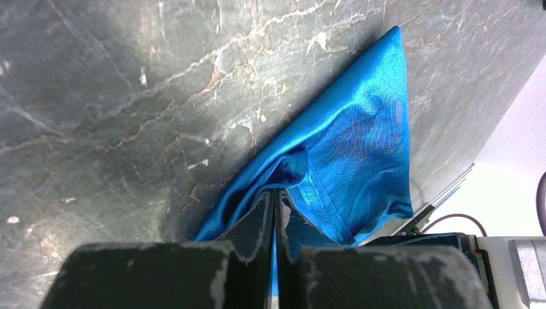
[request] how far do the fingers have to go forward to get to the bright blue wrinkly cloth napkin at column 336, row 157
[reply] Close to 1.2 in.
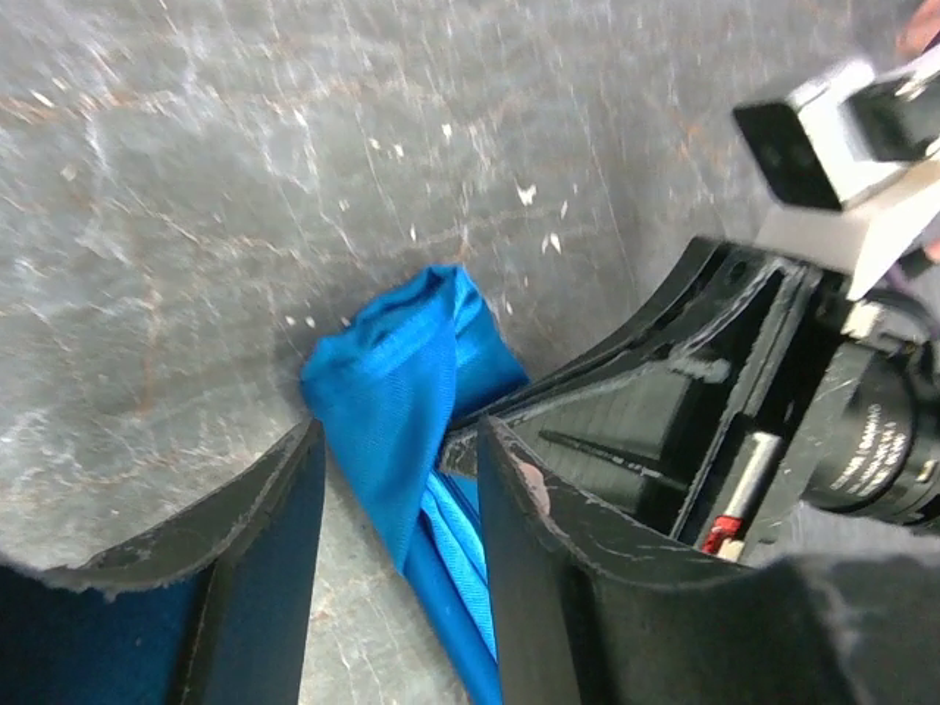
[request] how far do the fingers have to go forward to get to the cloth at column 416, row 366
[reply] Close to 1.8 in.
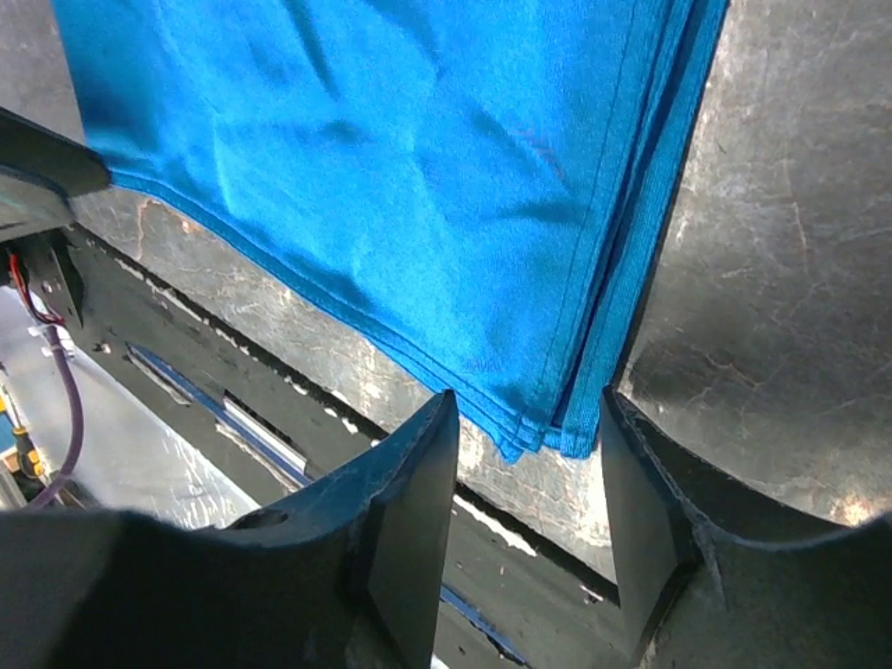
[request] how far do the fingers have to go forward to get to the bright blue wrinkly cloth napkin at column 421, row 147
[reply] Close to 2.2 in.
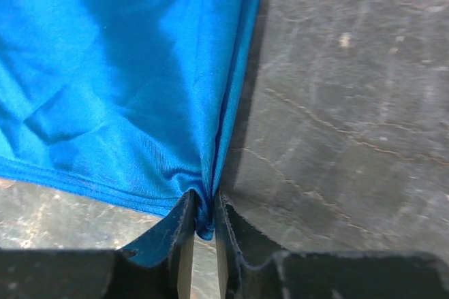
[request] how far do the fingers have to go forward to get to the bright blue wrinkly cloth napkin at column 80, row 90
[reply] Close to 2.2 in.
